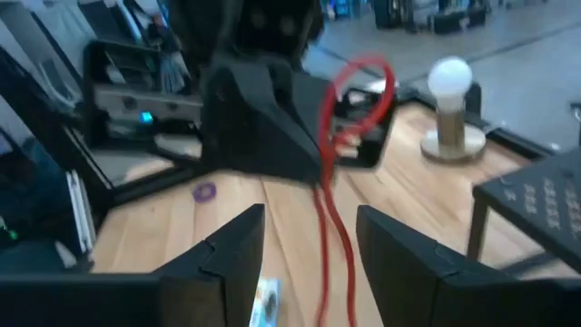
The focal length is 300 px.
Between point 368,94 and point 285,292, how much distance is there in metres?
0.266

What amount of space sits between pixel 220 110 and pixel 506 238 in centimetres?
36.5

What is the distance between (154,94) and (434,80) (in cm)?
40.9

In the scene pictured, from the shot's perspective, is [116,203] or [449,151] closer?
[449,151]

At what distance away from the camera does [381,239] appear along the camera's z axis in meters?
0.084

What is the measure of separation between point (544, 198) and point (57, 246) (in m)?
0.728

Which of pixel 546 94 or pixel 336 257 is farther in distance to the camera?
pixel 546 94

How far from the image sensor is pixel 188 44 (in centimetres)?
20.8

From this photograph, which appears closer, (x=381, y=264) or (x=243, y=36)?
(x=381, y=264)

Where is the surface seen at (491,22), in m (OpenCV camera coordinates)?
(2.619, -1.850, 3.754)

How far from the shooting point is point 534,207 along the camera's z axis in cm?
20.4

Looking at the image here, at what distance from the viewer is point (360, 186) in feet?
1.590

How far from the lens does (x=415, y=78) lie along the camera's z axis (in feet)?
9.569

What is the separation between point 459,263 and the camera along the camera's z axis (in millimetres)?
64

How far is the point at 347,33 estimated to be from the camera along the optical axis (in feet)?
17.163

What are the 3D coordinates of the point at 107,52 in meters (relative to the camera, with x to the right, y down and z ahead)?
(-0.090, -0.057, 0.145)

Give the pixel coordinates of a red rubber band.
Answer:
(335, 216)

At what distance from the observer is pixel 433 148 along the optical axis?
489 mm
